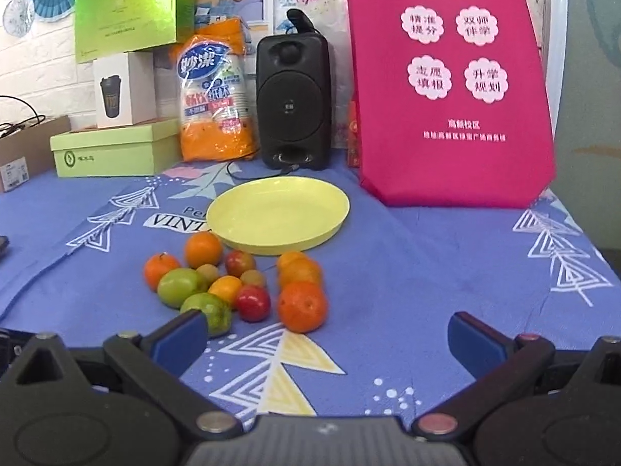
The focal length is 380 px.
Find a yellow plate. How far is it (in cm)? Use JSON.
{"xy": [272, 215], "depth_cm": 49.8}
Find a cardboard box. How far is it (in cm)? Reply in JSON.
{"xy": [138, 2], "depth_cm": 57.1}
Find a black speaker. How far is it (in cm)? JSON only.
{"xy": [295, 91], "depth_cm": 58.6}
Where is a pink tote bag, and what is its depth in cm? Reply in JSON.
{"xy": [447, 64], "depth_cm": 51.7}
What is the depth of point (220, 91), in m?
0.65
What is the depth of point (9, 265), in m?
0.38
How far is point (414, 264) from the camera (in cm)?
39.9
